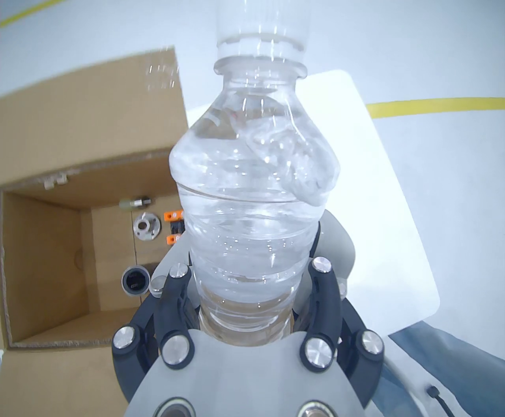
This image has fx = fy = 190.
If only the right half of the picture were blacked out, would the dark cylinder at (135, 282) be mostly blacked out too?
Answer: No
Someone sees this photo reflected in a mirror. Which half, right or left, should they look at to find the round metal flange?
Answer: Right
